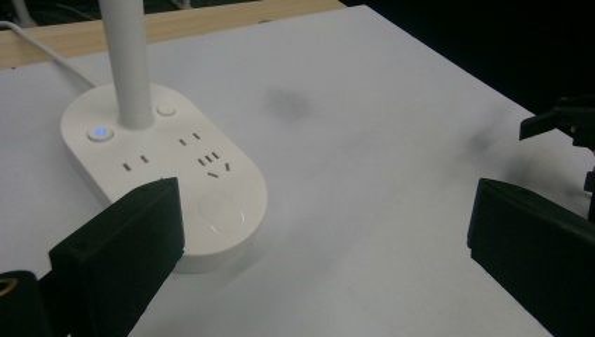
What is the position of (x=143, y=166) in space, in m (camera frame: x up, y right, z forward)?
(0.002, -0.108, 0.212)

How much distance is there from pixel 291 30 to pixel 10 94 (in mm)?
347

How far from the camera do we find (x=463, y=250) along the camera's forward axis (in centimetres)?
29.1

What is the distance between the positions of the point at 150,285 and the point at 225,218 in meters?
0.132

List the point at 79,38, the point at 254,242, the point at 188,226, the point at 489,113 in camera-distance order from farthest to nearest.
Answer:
the point at 489,113 → the point at 79,38 → the point at 254,242 → the point at 188,226

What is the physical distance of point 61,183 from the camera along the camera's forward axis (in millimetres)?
220

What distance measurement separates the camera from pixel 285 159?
0.299 metres

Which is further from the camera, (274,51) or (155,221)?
(274,51)

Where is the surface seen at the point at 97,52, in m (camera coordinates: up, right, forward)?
(0.133, -0.229, 0.346)

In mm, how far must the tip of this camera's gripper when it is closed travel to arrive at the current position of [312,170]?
187

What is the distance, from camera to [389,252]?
26.6 cm

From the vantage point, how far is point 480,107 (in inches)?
19.04

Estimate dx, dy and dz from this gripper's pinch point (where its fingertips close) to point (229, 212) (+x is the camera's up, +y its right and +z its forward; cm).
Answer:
(-2.3, -5.6, 9.5)

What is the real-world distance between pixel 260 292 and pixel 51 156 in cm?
18.9

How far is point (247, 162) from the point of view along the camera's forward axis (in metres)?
0.241

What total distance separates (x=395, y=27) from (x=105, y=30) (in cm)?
55.1

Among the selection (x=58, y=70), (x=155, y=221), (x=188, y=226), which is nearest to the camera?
(x=155, y=221)

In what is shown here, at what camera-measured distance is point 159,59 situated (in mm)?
335

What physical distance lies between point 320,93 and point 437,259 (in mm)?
229

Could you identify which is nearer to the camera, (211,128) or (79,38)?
(211,128)

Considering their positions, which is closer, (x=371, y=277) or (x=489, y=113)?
(x=371, y=277)

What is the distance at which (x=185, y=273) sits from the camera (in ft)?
0.681

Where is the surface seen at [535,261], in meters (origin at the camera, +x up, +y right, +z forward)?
(-0.021, 0.055, 0.070)

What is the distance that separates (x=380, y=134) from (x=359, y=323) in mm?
220

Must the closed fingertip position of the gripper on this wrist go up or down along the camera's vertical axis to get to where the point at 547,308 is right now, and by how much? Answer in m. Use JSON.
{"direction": "down", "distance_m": 0.024}

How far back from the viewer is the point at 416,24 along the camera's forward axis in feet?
2.767

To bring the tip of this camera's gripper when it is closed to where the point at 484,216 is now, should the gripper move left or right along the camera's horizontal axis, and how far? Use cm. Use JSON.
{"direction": "right", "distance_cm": 4.1}
